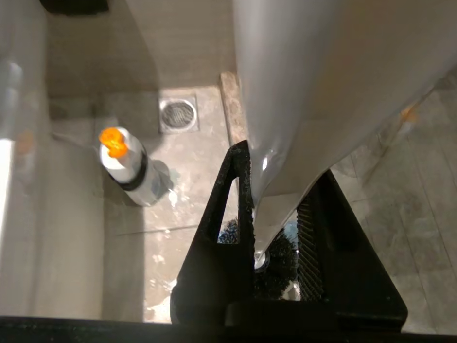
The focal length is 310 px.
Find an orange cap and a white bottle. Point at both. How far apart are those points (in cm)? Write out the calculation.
Orange cap: at (112, 137), depth ~ 47.7 cm
White bottle: at (125, 159), depth ~ 50.2 cm
Difference across the image ~ 3.4 cm
Depth difference = 50.2 - 47.7 = 2.5 cm
Distance = sqrt(difference across the image**2 + depth difference**2) = sqrt(3.4**2 + 2.5**2) = 4.2 cm
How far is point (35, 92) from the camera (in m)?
0.362
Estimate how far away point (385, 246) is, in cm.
70.6
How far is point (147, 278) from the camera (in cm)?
65.8
